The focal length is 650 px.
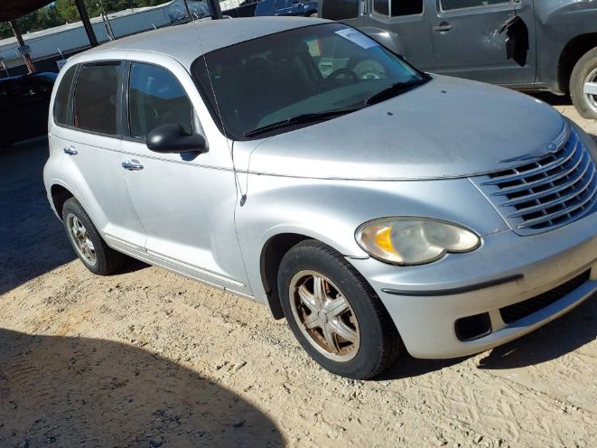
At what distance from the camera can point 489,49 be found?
21.7 ft

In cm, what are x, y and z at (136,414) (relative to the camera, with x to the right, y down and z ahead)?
(-85, 100, 349)

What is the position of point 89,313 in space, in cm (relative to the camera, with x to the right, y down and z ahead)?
(-155, 66, 488)

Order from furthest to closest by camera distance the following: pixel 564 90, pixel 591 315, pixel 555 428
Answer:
pixel 564 90 > pixel 591 315 > pixel 555 428

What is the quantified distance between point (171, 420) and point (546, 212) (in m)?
2.10

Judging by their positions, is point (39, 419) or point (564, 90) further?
point (564, 90)

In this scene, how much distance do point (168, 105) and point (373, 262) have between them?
1.82m

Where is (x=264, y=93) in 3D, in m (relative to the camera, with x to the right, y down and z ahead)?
(-0.20, -0.76, 3.74)

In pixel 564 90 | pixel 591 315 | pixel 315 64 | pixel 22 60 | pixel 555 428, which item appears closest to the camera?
pixel 555 428

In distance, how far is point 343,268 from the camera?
287cm

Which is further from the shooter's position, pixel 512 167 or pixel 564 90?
pixel 564 90

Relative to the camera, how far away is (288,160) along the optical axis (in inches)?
127

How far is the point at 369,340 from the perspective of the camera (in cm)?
295

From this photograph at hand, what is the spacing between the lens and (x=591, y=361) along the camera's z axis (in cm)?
299

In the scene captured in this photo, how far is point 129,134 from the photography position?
4244 millimetres

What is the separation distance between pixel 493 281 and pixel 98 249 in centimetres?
347

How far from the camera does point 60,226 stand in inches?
292

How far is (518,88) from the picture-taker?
6.82 metres

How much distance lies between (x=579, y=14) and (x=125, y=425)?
5113 mm

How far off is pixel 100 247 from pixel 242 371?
6.82 ft

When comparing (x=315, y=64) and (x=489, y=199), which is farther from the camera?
(x=315, y=64)

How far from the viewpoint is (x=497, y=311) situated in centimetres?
276

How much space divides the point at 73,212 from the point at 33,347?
3.91ft
